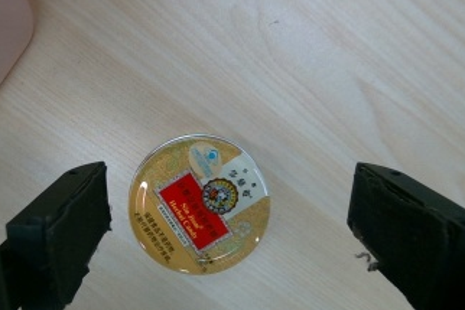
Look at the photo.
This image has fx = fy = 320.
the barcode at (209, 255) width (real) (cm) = no barcode in view
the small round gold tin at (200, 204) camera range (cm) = 15.2
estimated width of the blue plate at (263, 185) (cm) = can't see any blue plate
